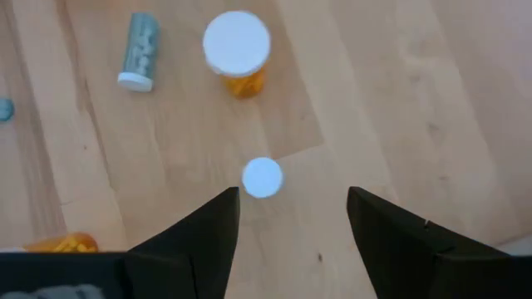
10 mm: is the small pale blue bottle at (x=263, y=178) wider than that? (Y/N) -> Y
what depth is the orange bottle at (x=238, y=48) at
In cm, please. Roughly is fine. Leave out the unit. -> 18
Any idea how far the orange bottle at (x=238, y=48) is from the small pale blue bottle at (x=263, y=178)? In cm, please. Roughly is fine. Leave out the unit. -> 9
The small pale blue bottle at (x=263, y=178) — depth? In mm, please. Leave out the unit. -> 175
